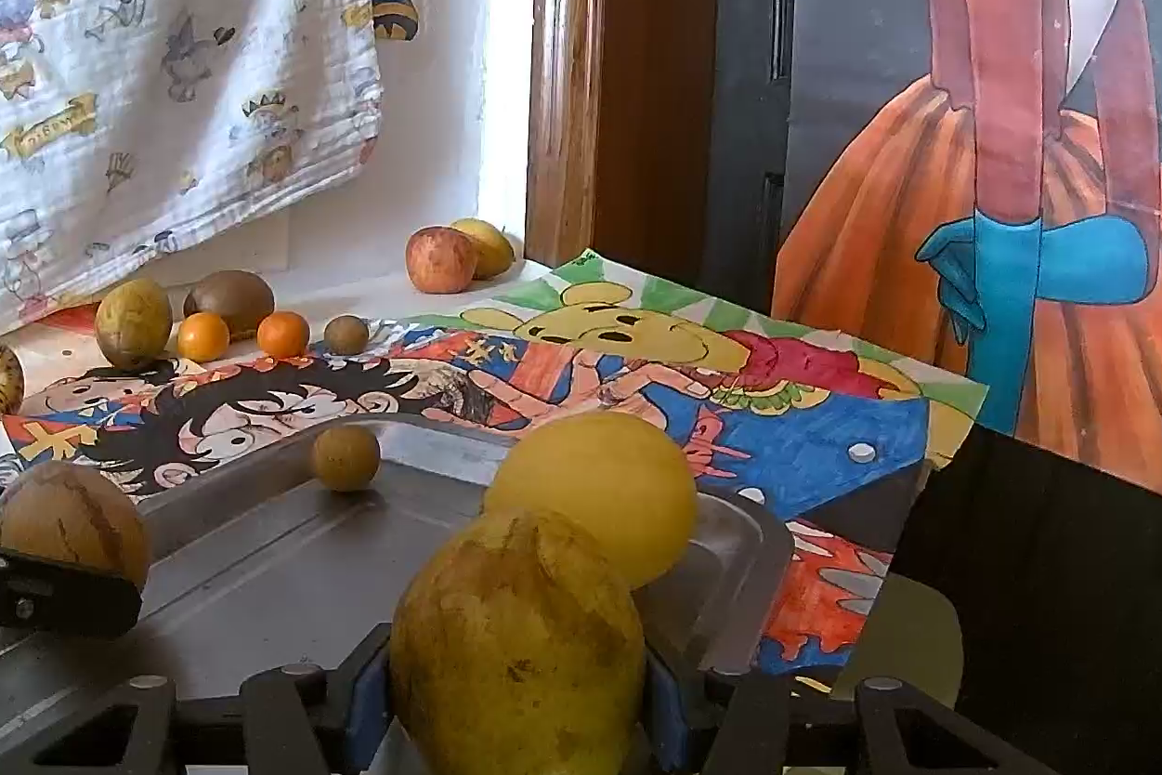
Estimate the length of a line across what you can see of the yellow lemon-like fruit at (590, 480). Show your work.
Physical span ≈ 5.6 cm
Endpoints: (516, 443), (693, 533)
Span in pixels = sqrt((693 - 516)^2 + (533 - 443)^2) = 199 px
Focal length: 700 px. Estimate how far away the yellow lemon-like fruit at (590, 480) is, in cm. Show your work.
Depth = focal length * physical span / span in pixels = 700 * 5.6 / 199 = 19.7 cm
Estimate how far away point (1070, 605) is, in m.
0.565
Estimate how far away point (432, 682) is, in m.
0.105
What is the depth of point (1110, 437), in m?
0.496
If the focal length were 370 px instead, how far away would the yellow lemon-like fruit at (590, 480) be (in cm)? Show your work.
Depth = focal length * physical span / span in pixels = 370 * 5.6 / 199 = 10.4 cm
